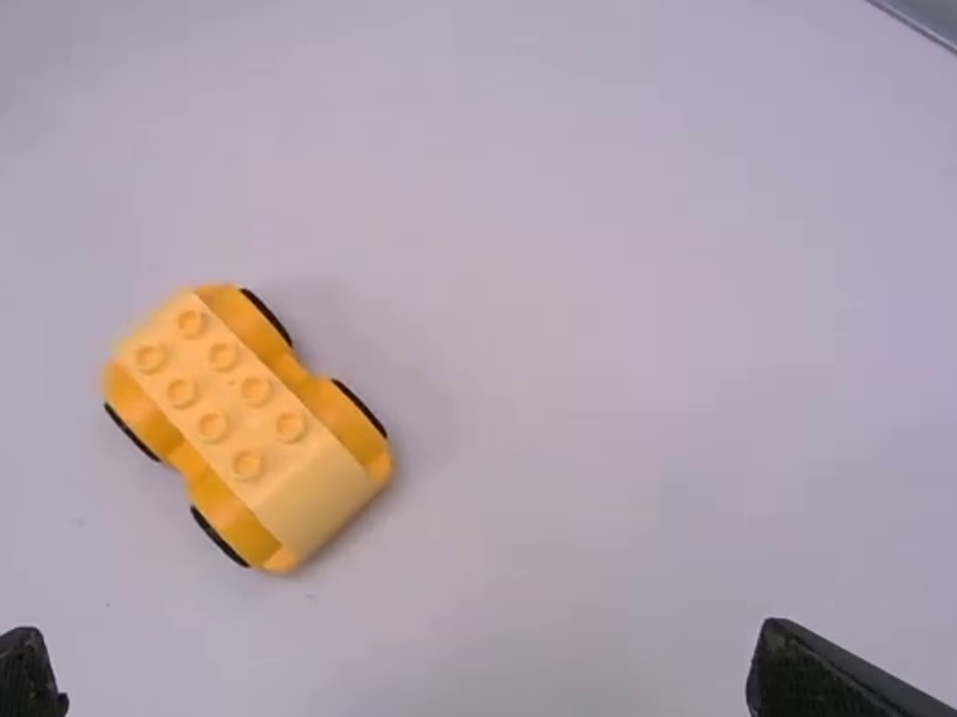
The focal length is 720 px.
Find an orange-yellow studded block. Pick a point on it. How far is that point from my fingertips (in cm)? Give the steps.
Where the fingertips would meet: pixel (402, 666), depth: about 9.5 cm
Orange-yellow studded block: pixel (279, 454), depth: about 20.4 cm
Forward = object depth - fingertip depth = 20.4 - 9.5 = 10.9 cm
Right of the fingertips: about -3.4 cm
Down from the fingertips: about -2.0 cm
Distance = sqrt(forward^2 + right^2 + down^2) = sqrt(10.9^2 + (-3.4)^2 + (-2.0)^2) = 11.6 cm
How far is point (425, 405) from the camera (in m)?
0.246
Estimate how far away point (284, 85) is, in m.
0.302
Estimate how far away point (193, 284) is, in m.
0.272
